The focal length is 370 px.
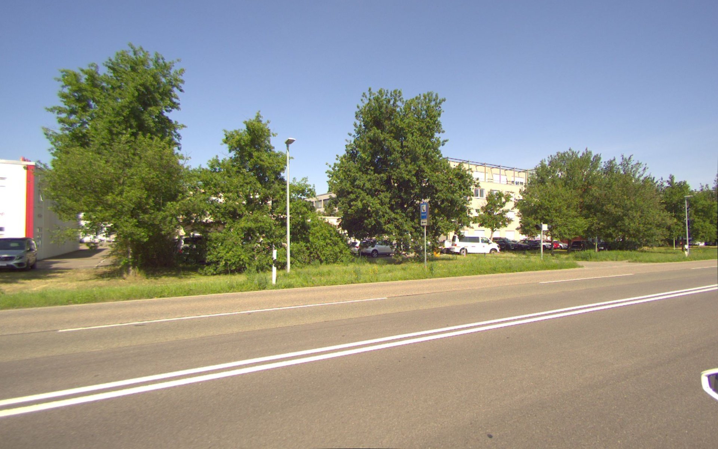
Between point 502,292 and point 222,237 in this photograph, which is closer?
point 502,292

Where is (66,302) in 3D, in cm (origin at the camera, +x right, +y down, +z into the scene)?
(-668, 162, 832)

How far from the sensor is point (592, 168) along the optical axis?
43.7 m

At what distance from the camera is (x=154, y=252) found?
21003mm

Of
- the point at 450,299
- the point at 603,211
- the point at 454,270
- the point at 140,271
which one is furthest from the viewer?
the point at 603,211

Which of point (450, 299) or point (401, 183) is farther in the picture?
point (401, 183)

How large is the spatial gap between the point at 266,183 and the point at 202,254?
214 inches

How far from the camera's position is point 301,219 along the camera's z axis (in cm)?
2119

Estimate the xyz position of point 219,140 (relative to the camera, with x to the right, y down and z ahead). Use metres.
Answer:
(-8.44, -4.96, 21.81)

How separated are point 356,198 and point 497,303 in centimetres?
1467

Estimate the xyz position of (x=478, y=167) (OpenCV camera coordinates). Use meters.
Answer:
(19.86, -9.85, 62.80)

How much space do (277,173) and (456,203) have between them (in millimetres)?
11333

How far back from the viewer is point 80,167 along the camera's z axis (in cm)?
1402

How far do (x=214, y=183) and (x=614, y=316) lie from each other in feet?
61.6

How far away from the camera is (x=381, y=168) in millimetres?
25413

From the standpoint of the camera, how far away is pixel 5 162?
2854cm

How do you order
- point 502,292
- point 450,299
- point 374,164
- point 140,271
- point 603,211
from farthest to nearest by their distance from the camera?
1. point 603,211
2. point 374,164
3. point 140,271
4. point 502,292
5. point 450,299

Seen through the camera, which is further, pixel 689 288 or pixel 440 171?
pixel 440 171

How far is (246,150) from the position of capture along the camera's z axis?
68.7 ft

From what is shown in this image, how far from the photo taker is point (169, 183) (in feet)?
56.4

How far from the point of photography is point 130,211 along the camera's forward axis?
681 inches

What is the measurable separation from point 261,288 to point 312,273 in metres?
2.85

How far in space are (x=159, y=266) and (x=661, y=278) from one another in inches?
878
